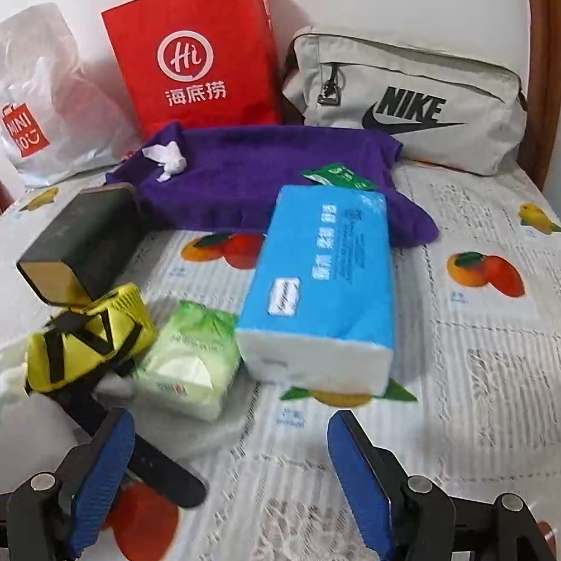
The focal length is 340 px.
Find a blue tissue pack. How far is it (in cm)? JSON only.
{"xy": [325, 292], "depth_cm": 18.7}
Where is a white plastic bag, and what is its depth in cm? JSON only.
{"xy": [39, 96], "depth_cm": 37.6}
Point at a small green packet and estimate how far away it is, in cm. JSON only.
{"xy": [336, 174], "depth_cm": 34.9}
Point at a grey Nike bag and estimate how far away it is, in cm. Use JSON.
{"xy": [408, 102], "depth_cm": 33.1}
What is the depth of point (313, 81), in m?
0.388
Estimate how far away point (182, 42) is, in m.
0.368
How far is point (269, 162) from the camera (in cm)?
41.6
